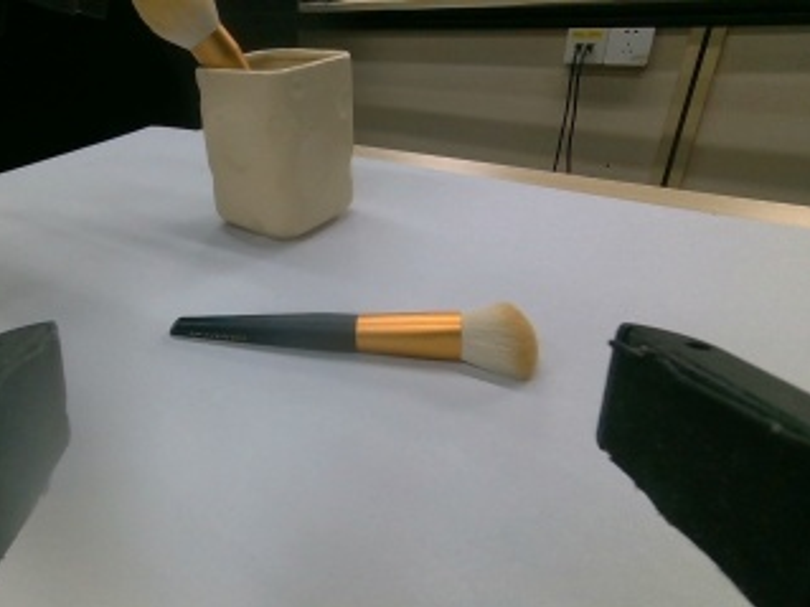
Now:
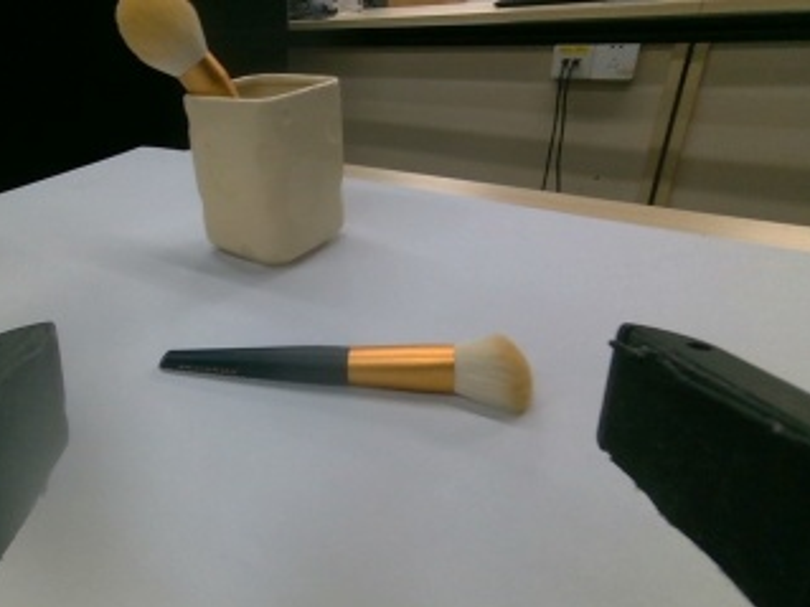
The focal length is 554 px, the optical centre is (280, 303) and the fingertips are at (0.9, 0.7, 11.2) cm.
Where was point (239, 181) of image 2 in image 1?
[250, 154]
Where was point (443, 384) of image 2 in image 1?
[449, 351]
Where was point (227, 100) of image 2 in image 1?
[239, 72]
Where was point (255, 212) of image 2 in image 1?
[265, 185]
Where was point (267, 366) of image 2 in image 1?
[277, 333]
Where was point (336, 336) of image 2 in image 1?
[345, 304]
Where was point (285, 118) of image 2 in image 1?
[296, 90]
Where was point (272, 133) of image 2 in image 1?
[284, 106]
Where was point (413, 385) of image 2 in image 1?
[420, 351]
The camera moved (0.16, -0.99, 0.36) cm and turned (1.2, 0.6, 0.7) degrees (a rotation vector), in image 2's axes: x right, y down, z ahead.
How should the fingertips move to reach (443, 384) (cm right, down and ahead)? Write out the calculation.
Match in image 1: (449, 351)
Lens distortion: small
With the camera's turn undone = (449, 351) rotated by (-1.2, -0.6, -0.7) degrees = (444, 361)
Parallax in y = 361 - 384 = -23 px
Pixels from centre = 361 - 303 = 58 px
Depth = (focal length · move down - pixels from centre · move ahead) / parallax = (554 · (-0.99) - 58 · 0.36) / (-23) = (-548.46 - 20.88) / (-23) = -569.34 / (-23) = 24.8 cm
Right of the camera = (x - centre x) · depth / focal length = (443 - 280) · 24.8 / 554 = 7.3 cm
Down from the camera = (y - centre y) · depth / focal length = (384 - 303) · 24.8 / 554 = 3.6 cm
From the fingertips = (right, down, depth) - fingertips = (7.3, 3.6, 24.8) - (0.9, 0.7, 11.2) = (6.4, 2.9, 13.6) cm
Would the fingertips close on that exact spot? no
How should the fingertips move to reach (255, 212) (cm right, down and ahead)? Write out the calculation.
Match in image 1: (265, 185)
Lens distortion: small
With the camera's turn undone = (265, 185) rotated by (-1.2, -0.6, -0.7) degrees = (258, 197)
Parallax in y = 197 - 212 = -15 px
Pixels from centre = 197 - 303 = -106 px
Depth = (focal length · move down - pixels from centre · move ahead) / parallax = (554 · (-0.99) - (-106) · 0.36) / (-15) = (-548.46 - (-38.16)) / (-15) = -510.3 / (-15) = 34.0 cm
Right of the camera = (x - centre x) · depth / focal length = (255 - 280) · 34.0 / 554 = -1.5 cm
Down from the camera = (y - centre y) · depth / focal length = (212 - 303) · 34.0 / 554 = -5.6 cm
From the fingertips = (right, down, depth) - fingertips = (-1.5, -5.6, 34.0) - (0.9, 0.7, 11.2) = (-2.4, -6.3, 22.8) cm
Would the fingertips close on that exact spot? no
